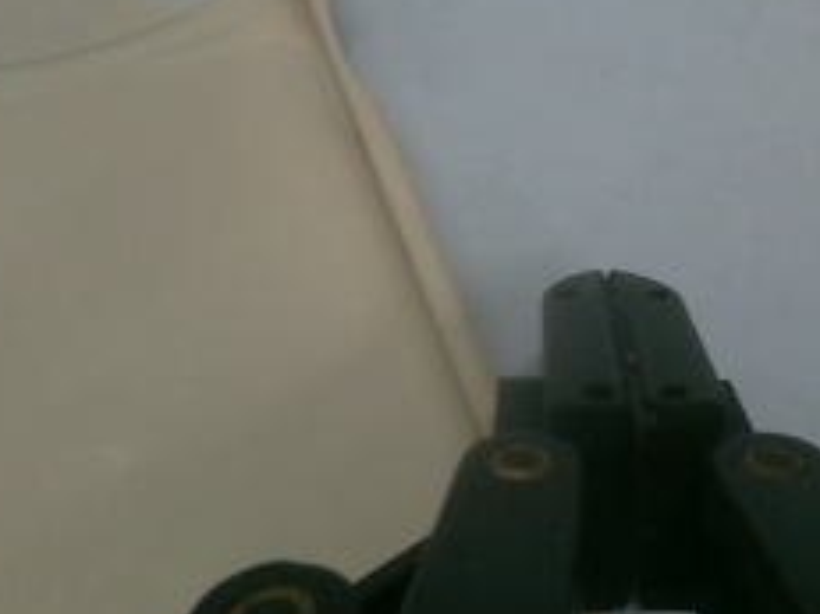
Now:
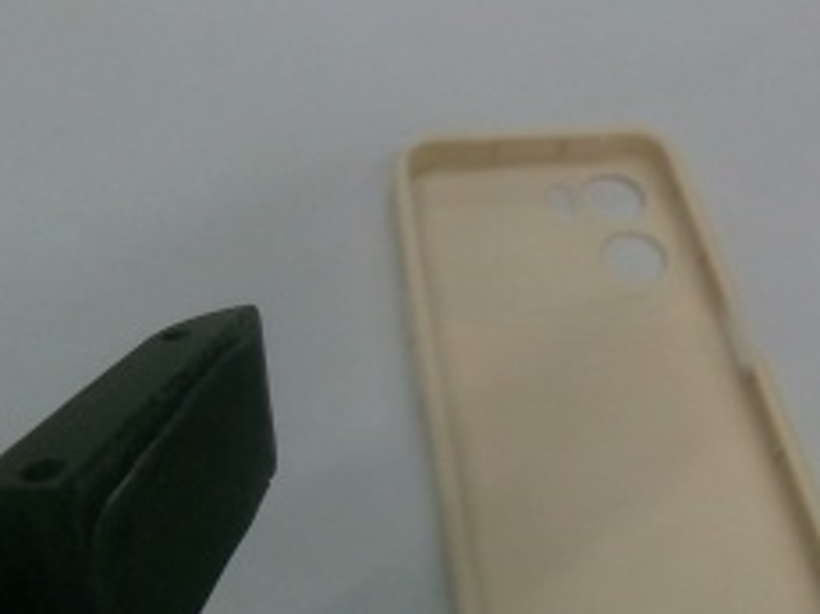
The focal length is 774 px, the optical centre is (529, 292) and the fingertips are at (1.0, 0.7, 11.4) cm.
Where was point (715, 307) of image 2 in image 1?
[310, 21]
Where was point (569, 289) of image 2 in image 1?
[53, 20]
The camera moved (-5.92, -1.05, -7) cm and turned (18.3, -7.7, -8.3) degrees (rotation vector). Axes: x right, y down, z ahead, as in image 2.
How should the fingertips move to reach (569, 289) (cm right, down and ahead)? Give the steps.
In image 1: (53, 20)
Lens distortion: small
Without the rotation = (53, 20) rotated by (-18.3, 7.7, 8.3) degrees = (232, 236)
Disparity in x = 232 - 569 = -337 px
Pixels from centre = 232 - 529 = -297 px
Depth = (focal length * move right - pixels from centre * move ahead) / disparity = (774 * (-5.92) - (-297) * (-7)) / (-337) = (-4582.08 - 2079) / (-337) = -6661.08 / (-337) = 19.8 cm
Right of the camera = (x - centre x) * depth / focal length = (569 - 529) * 19.8 / 774 = 1.0 cm
Down from the camera = (y - centre y) * depth / focal length = (289 - 292) * 19.8 / 774 = -0.1 cm
From the fingertips = (right, down, depth) - fingertips = (1.0, -0.1, 19.8) - (1.0, 0.7, 11.4) = (0.0, -0.8, 8.4) cm
Is that point where the fingertips would close? no
